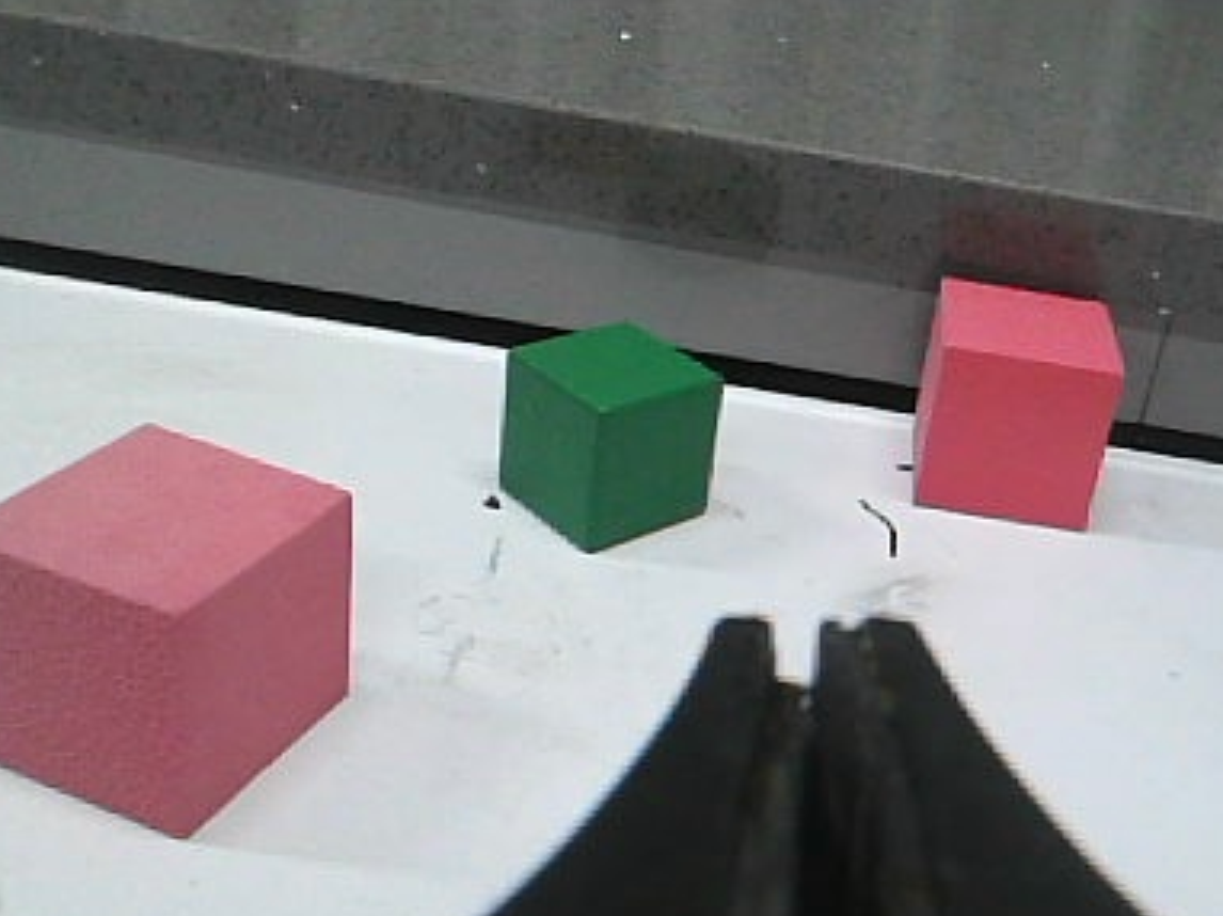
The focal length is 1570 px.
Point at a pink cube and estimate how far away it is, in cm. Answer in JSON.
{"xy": [158, 597], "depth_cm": 32.4}
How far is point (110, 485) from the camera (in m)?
0.357
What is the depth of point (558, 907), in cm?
7.7
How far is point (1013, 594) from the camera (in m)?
0.485
